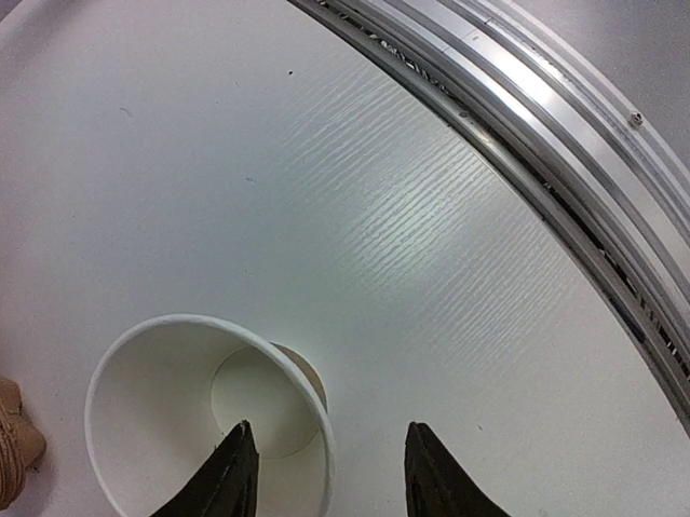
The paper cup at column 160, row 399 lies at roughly 12.4 cm from the camera.
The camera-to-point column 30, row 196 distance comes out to 21.5 cm.
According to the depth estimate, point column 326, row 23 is 22.8 cm from the camera.
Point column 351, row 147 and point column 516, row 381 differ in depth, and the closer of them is point column 516, row 381.
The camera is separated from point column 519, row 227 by 19.3 cm.
